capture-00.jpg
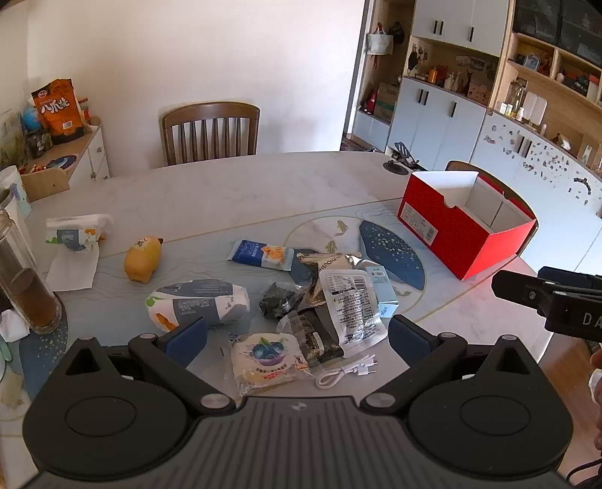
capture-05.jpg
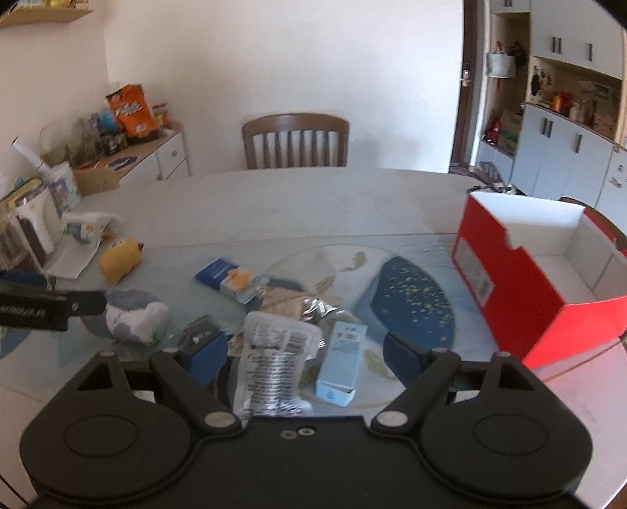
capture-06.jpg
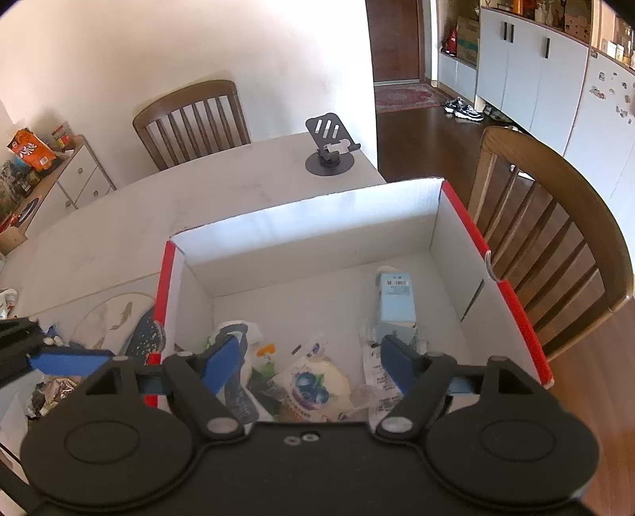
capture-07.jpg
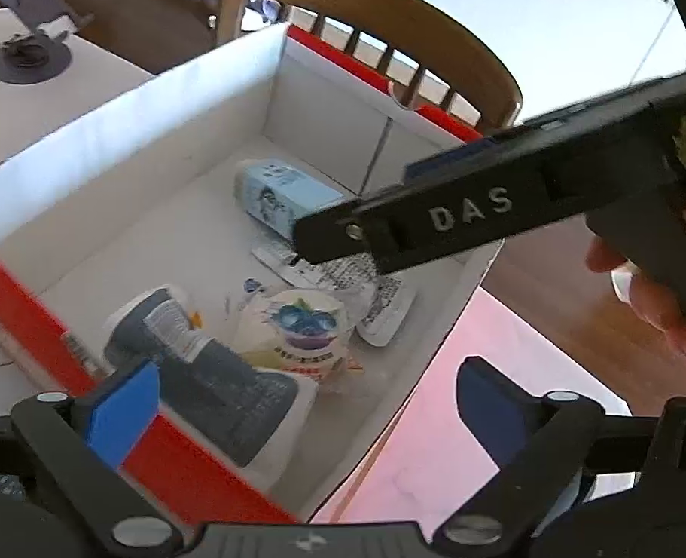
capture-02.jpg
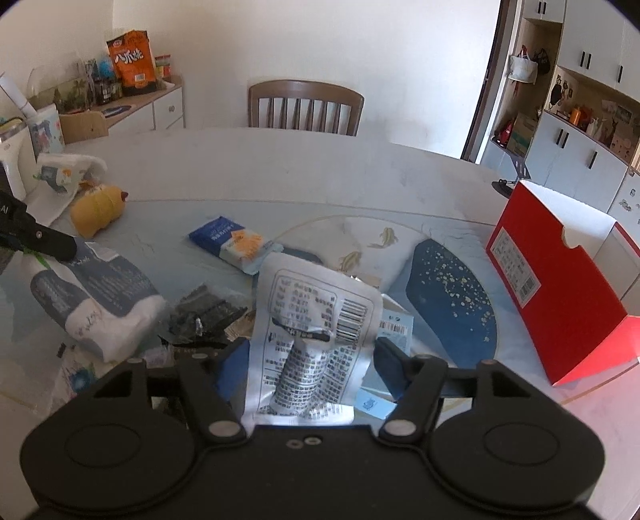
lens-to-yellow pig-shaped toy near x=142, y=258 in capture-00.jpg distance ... 34.2 cm.
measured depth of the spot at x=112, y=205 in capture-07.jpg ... 32.1 cm.
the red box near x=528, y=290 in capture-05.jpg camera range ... 20.8 cm.
